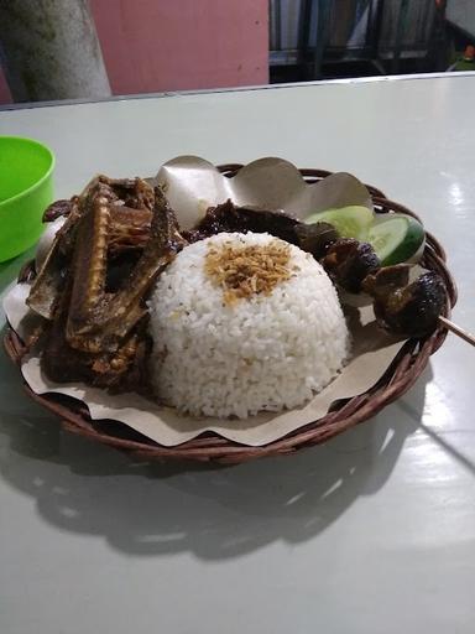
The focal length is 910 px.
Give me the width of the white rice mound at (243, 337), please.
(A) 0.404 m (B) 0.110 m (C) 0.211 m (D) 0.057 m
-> B
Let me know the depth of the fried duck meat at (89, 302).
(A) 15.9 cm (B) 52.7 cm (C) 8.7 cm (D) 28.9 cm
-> B
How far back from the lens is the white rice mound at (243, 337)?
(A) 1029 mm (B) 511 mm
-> B
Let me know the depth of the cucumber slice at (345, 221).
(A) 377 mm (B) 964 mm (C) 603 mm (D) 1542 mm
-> C
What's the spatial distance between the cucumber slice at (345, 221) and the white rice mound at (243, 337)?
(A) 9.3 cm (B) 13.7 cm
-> B
